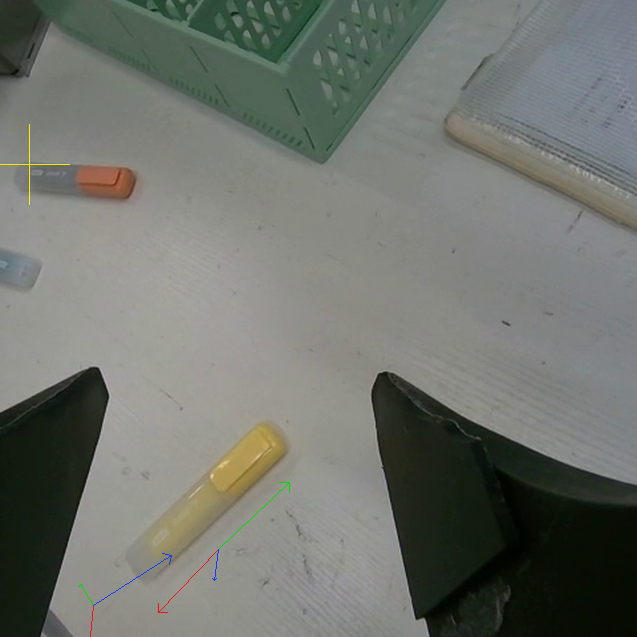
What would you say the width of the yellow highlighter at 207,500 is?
Probably around 2.3 cm.
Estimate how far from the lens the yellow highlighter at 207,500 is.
The yellow highlighter at 207,500 sits about 30.2 cm away.
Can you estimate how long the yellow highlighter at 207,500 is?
close to 12.5 cm
